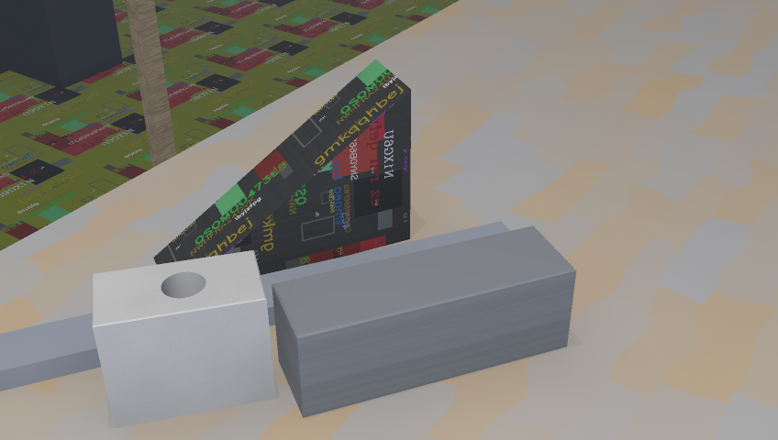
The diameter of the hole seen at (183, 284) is 1.7 centimetres.
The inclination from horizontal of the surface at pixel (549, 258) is 0°.
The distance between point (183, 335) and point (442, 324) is 10.1 centimetres.
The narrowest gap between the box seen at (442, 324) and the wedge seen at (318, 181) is 6.1 centimetres.
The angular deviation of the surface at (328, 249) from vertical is 0°.
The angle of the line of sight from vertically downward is 58°.
